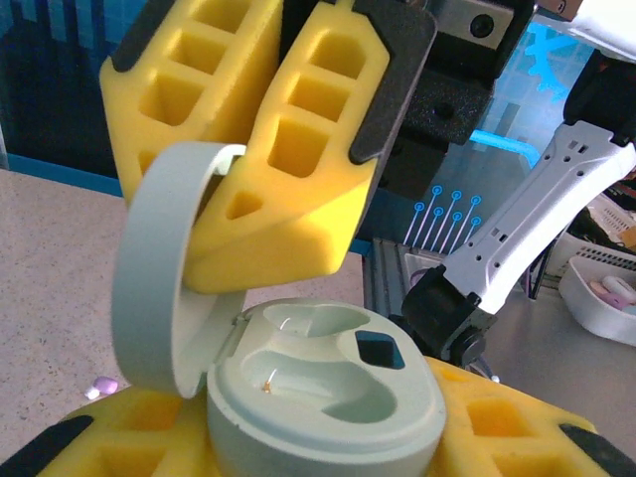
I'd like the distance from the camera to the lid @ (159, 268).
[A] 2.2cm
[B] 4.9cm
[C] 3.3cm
[B]
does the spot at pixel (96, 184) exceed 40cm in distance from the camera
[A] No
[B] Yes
[B]
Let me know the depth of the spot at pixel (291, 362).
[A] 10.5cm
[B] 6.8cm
[B]
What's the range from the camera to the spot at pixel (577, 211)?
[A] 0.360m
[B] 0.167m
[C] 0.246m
[A]
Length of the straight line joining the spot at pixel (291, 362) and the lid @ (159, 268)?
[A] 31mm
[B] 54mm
[A]
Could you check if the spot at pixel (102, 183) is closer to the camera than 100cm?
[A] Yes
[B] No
[A]
